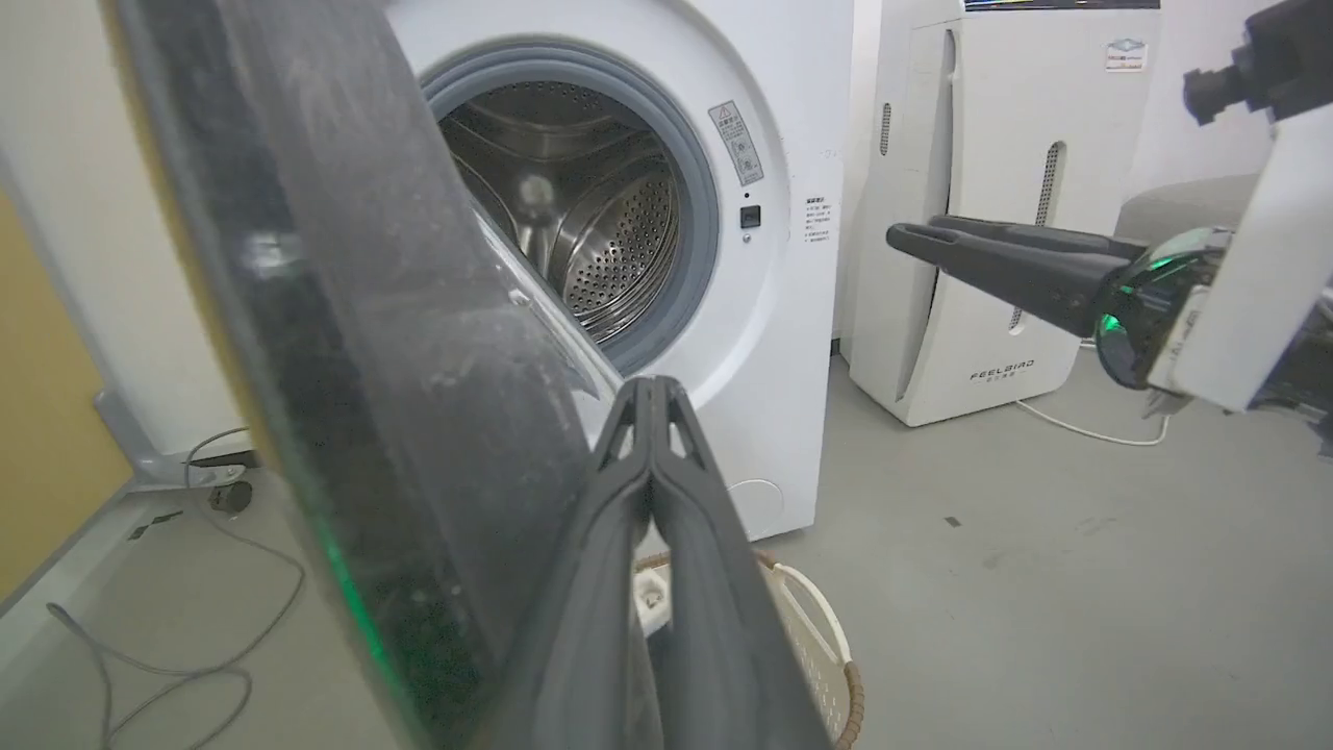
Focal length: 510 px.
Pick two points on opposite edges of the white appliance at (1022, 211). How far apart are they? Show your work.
Physical size: about 41.9 cm
Endpoints: (865, 190), (1114, 224)
Size in the image = sqrt((1114 - 865)^2 + (224 - 190)^2) = 251 px
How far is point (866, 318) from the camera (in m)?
1.016
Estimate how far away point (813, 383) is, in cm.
62.4
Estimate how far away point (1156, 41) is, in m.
0.714
